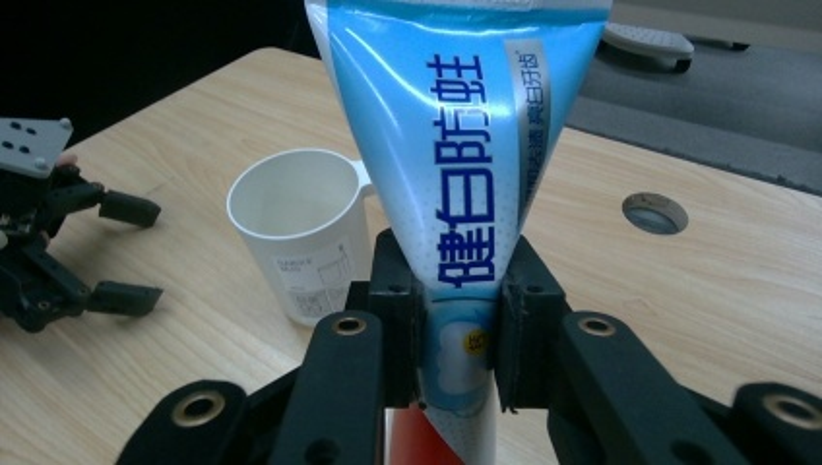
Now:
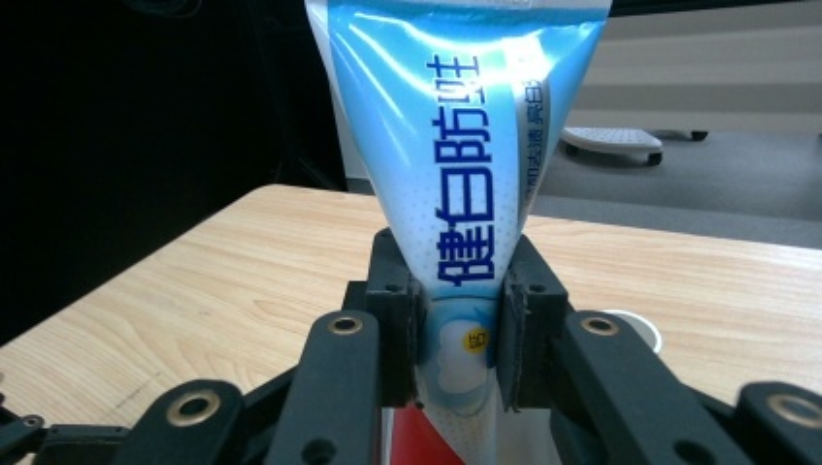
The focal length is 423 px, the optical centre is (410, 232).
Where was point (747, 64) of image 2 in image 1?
out of view
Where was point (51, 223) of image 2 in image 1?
[81, 60]
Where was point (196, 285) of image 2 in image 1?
[201, 123]
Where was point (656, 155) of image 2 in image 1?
[684, 62]
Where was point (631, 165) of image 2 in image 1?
[656, 70]
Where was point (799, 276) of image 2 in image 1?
[634, 169]
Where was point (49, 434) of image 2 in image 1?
[108, 194]
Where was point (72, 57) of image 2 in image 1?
out of view
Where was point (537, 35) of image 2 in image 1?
moved
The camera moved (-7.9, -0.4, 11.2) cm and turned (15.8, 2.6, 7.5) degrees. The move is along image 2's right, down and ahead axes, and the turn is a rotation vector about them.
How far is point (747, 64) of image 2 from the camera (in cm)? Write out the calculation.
In image 1: out of view, so can't triangulate
Depth by eye ≈ 108.9 cm
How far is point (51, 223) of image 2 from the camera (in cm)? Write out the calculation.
In image 1: (81, 60)
Lens distortion: small
Without the rotation = (81, 60) rotated by (-15.8, -2.6, -7.5) degrees = (57, 225)
Parallax in x = 57 − 51 = 6 px, too small to triangulate
Depth by eye ≈ 109.4 cm
